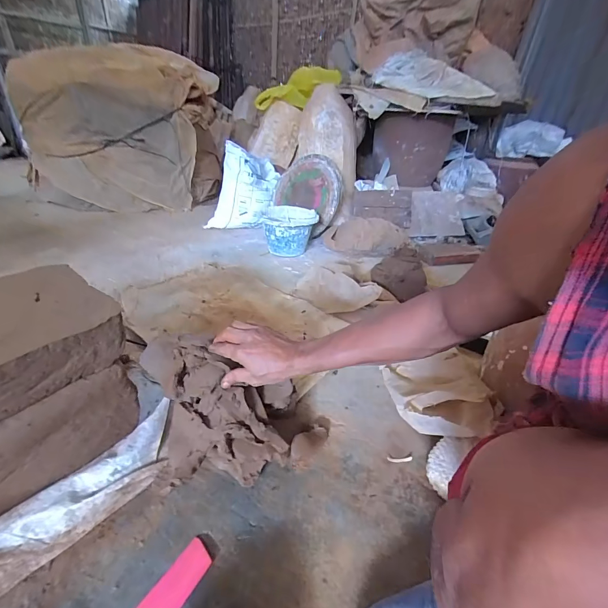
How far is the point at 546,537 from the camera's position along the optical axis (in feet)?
0.375

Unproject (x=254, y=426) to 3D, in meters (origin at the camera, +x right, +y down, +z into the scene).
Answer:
(-0.082, 0.204, 0.548)

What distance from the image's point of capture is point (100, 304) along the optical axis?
52.0 cm

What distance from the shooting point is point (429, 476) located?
569 millimetres

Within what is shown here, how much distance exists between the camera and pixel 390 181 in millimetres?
1681

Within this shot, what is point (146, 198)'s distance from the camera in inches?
73.61

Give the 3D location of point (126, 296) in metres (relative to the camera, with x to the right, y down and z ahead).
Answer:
(-0.560, -0.024, 1.041)

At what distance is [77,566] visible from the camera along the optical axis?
0.451 metres

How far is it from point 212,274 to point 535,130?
5.675 feet

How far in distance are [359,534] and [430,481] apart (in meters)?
0.155

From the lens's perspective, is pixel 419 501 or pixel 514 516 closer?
pixel 514 516

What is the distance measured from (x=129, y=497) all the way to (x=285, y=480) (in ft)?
0.831

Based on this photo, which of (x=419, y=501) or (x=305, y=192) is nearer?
(x=419, y=501)

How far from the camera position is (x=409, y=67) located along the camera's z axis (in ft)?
5.254

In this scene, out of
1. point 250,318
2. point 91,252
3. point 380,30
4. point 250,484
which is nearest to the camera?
point 250,484

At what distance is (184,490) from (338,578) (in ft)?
0.892

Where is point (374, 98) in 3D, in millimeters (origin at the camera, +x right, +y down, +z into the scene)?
(328, -963, 1570)

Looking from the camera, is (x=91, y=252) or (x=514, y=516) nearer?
(x=514, y=516)

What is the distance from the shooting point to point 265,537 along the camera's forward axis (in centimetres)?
49.6

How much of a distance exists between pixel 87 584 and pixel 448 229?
178.2 centimetres

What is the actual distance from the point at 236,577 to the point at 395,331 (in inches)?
15.77

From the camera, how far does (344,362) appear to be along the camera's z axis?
0.479m

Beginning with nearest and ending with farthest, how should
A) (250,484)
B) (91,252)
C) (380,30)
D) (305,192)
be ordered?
(250,484) → (91,252) → (305,192) → (380,30)
